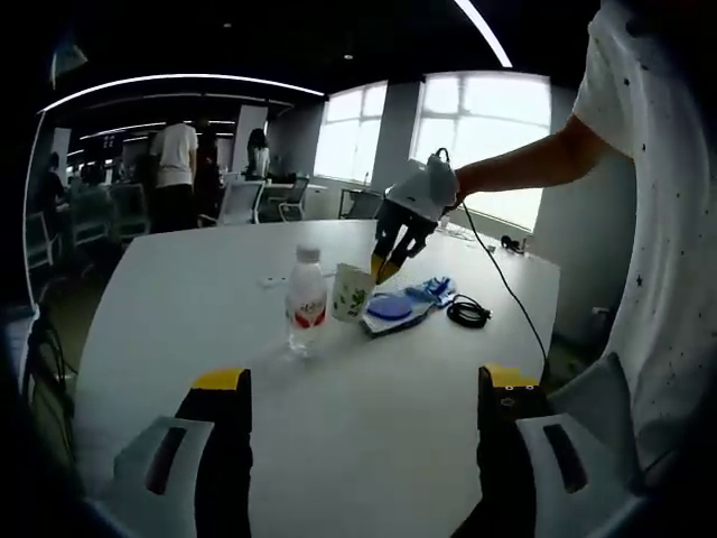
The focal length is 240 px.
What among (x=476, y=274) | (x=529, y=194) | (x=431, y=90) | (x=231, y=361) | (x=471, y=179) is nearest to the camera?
(x=231, y=361)

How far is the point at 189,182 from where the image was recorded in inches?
60.74

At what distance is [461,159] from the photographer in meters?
2.43

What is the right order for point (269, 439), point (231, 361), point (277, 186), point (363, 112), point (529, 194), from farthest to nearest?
point (363, 112)
point (277, 186)
point (529, 194)
point (231, 361)
point (269, 439)

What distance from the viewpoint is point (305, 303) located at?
1.011ft

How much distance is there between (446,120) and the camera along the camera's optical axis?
243.2 cm

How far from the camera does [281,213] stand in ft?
9.15

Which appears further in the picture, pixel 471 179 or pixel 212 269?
pixel 212 269

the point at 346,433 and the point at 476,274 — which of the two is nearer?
the point at 346,433

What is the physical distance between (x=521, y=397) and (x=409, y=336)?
1.266ft

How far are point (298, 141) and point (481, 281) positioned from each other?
533.4 cm

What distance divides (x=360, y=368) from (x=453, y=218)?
2572 mm

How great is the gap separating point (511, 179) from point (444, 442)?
386 millimetres

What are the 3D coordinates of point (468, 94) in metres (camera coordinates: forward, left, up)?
(2.114, -1.273, 2.116)

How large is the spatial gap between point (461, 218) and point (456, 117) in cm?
129.9

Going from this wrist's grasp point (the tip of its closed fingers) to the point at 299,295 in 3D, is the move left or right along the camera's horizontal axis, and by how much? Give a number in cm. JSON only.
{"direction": "left", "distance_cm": 8.5}

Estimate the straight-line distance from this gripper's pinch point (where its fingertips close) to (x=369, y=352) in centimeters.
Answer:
27.8

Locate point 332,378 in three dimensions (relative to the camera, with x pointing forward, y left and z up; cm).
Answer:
(31.9, 4.8, -16.3)

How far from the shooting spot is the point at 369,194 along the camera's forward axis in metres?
1.79

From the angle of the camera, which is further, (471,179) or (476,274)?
(476,274)

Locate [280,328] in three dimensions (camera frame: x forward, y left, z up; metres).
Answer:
(0.400, 0.153, -0.111)

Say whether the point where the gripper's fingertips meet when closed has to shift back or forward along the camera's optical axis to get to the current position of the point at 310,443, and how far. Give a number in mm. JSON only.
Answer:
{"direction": "forward", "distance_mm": 88}

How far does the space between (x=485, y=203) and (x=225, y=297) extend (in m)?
2.61

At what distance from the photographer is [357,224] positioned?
4.298 ft

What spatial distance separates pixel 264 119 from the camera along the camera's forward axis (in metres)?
4.76

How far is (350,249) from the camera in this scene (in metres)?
0.89

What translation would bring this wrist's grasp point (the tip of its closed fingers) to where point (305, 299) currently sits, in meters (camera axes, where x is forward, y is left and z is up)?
(0.183, 0.077, 0.007)
